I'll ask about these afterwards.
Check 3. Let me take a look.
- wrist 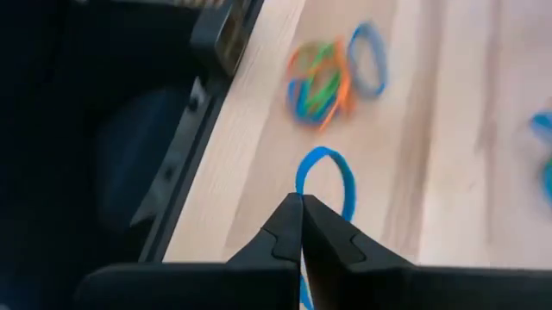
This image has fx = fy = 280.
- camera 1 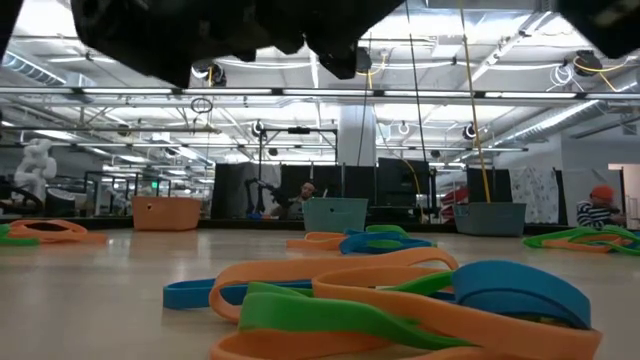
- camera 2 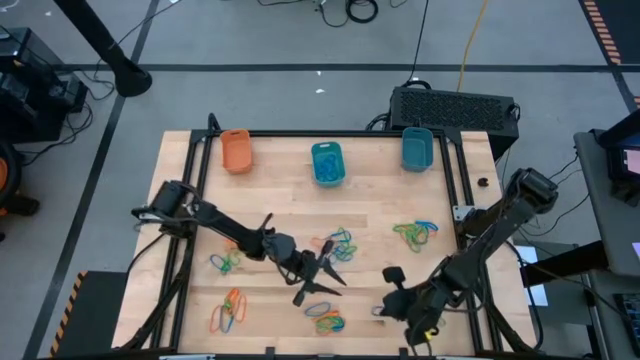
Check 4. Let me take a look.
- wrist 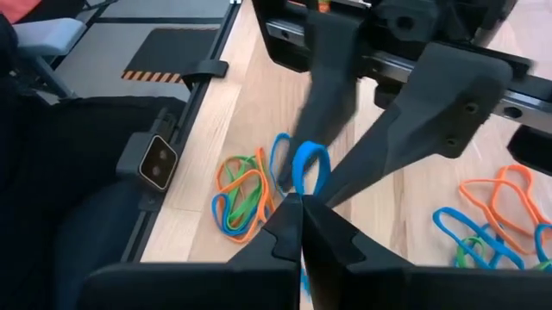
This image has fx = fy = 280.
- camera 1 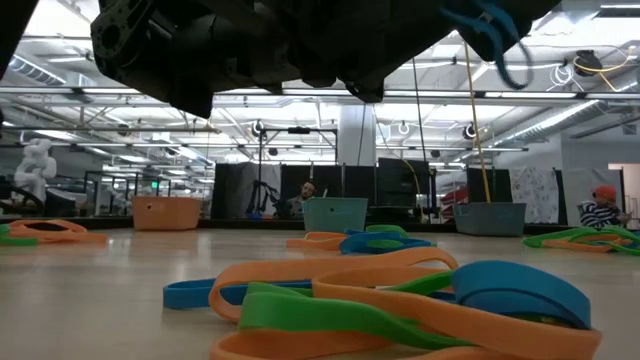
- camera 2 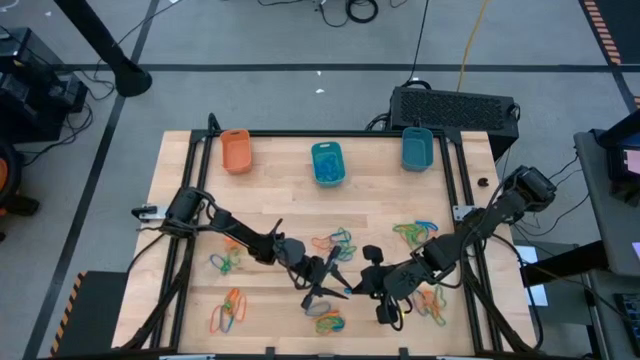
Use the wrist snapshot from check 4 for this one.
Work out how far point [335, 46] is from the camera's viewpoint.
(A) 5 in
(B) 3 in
A
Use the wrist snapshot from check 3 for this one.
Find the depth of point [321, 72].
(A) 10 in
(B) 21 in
A
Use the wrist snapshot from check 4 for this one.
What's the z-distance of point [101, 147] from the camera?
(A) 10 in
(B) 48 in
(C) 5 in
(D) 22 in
D
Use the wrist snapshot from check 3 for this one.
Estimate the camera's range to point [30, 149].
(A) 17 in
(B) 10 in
A
